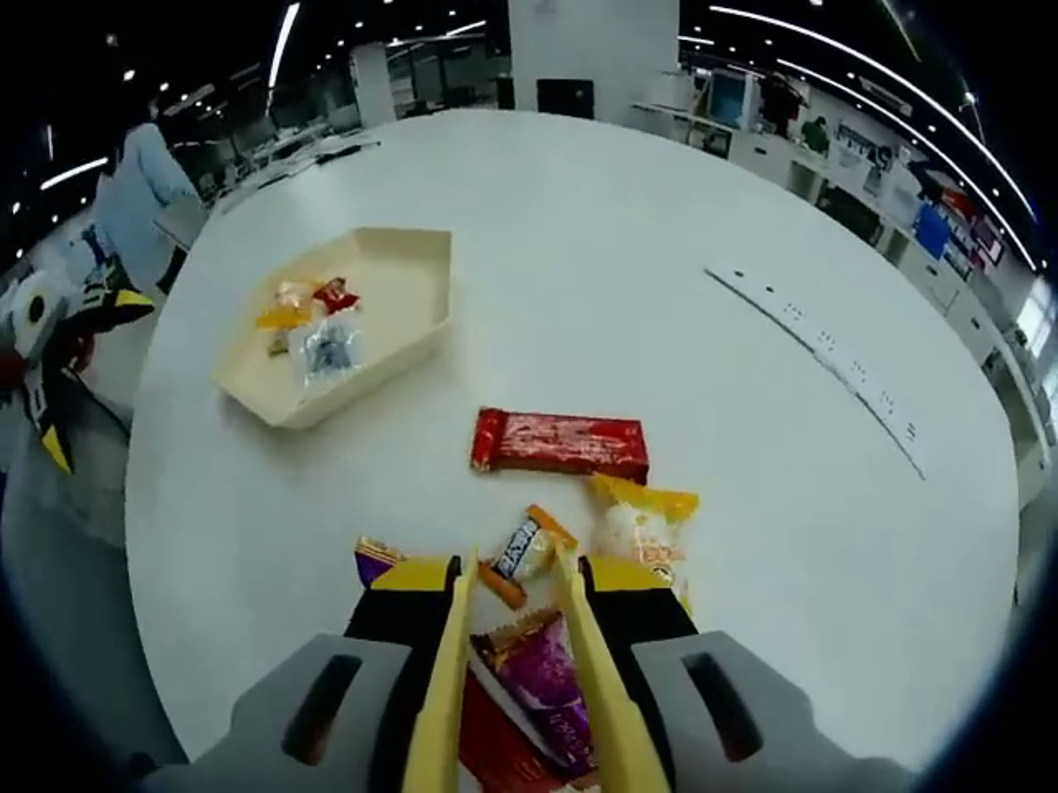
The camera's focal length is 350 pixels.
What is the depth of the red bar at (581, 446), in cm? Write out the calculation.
True size ≈ 8.3 cm
Opposite edges: (476, 439), (645, 451)
Size in pixels = √((645 − 476)² + (451 − 439)²) = 169 px
Distance from the camera = focal length × true size ÷ size in pixels = 350 × 8.3 ÷ 169 = 17.2 cm
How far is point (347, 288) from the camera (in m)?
0.265
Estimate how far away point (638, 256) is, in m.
0.284
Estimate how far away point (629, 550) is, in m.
0.128
